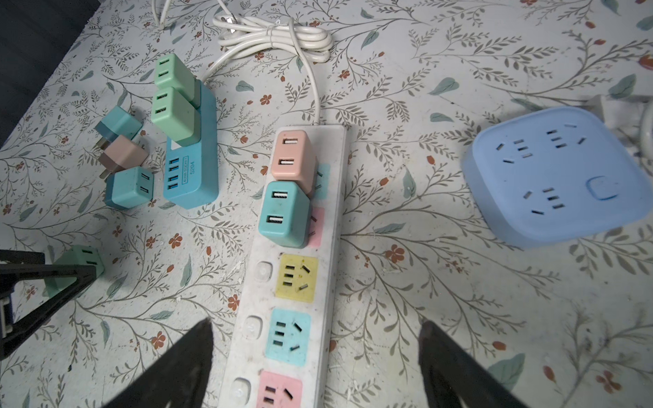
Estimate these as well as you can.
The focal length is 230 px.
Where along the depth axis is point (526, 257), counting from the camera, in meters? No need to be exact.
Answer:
0.20 meters.
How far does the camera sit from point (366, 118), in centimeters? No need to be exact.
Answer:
27 centimeters.
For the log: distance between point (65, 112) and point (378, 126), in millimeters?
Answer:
543 millimeters.
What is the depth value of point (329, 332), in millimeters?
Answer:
196 millimeters.
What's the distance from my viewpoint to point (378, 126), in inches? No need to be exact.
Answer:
10 inches.
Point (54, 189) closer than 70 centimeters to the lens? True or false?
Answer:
True.
